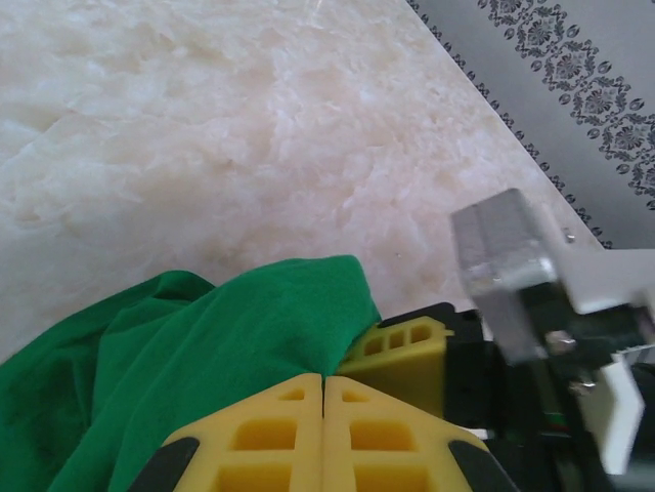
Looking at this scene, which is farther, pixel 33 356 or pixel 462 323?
pixel 33 356

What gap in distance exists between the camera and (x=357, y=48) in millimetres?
487

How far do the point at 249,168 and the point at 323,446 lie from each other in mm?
324

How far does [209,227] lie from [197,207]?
0.020 m

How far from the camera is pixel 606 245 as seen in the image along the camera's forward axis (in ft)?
1.884

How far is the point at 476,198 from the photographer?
1.505 ft

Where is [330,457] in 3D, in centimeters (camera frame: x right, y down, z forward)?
(0.1, 3.1, 6.0)

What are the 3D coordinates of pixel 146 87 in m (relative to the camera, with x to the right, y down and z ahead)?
(-0.155, -0.144, 0.356)

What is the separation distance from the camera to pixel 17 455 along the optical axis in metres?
0.219

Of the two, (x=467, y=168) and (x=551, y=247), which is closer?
(x=551, y=247)

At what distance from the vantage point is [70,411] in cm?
23.4

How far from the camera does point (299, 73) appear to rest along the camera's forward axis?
434 mm

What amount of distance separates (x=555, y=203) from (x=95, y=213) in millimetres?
514

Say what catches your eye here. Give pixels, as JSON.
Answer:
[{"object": "t-shirt", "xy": [235, 327]}]

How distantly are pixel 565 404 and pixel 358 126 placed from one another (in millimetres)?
352

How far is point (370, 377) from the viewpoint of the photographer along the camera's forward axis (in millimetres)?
185

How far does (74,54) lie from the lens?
34.3 centimetres

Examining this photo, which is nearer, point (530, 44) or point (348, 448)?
point (348, 448)
